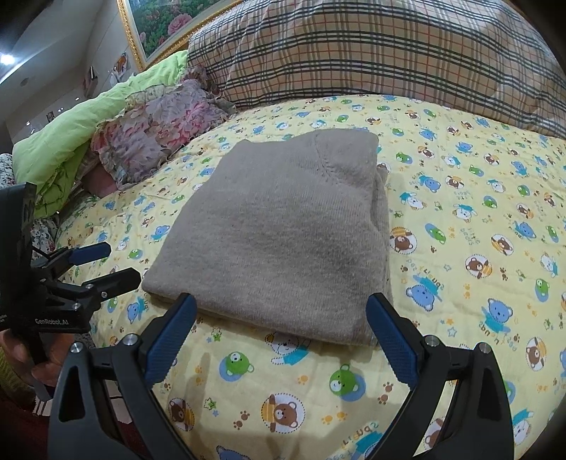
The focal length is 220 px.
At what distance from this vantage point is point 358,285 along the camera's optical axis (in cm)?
13.7

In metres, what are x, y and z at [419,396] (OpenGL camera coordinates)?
(0.039, -0.045, -0.039)

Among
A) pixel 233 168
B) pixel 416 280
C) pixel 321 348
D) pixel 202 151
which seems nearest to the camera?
pixel 321 348

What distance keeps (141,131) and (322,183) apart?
577mm

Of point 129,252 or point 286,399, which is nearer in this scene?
point 286,399

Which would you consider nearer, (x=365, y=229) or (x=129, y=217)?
(x=365, y=229)

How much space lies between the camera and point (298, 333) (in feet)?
0.46

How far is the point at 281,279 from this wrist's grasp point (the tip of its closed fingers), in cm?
3.2

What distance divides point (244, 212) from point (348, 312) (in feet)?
0.40

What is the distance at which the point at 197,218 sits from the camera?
8.38 inches

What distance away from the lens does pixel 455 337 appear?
4.59 inches

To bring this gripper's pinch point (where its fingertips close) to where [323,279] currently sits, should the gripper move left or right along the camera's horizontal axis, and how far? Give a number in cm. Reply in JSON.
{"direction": "right", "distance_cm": 3.0}

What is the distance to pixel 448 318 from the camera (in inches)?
5.20

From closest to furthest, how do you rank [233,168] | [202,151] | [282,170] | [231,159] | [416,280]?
[416,280] → [282,170] → [233,168] → [231,159] → [202,151]

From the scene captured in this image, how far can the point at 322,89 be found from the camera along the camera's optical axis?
47.1 centimetres

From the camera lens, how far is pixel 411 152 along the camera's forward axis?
0.29 meters

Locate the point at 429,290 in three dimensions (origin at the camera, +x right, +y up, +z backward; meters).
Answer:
(0.132, -0.050, -0.158)

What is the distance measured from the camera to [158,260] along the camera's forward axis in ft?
0.69

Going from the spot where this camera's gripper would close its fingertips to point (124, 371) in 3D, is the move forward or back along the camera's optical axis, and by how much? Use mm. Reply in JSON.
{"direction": "back", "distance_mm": 84}

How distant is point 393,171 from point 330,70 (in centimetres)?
35.1

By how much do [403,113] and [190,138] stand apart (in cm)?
56.2

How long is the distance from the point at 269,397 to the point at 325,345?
0.192 ft

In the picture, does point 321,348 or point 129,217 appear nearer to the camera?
point 321,348

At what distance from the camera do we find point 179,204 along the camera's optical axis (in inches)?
14.11

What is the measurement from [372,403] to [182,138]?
689 mm

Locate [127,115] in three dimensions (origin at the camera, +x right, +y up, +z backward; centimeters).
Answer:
(-43.7, 33.9, -44.0)

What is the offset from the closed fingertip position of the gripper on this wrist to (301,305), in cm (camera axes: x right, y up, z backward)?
(1.4, -1.2, -1.7)
